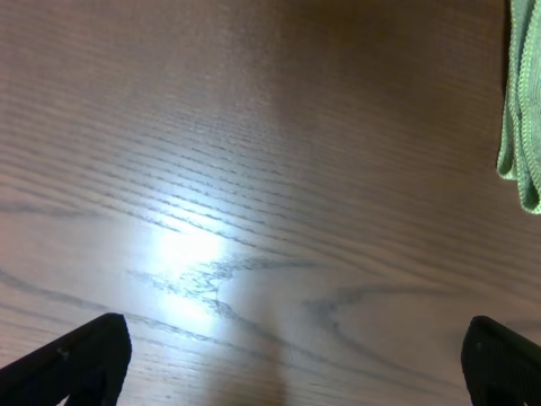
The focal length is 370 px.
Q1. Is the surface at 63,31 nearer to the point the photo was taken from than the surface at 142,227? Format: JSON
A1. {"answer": true}

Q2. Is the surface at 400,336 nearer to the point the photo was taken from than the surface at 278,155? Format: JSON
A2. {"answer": false}

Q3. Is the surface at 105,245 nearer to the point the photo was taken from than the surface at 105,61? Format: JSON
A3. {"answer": false}

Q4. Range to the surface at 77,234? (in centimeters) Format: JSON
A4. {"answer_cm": 24}

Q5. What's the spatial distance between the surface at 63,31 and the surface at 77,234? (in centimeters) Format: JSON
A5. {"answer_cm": 12}

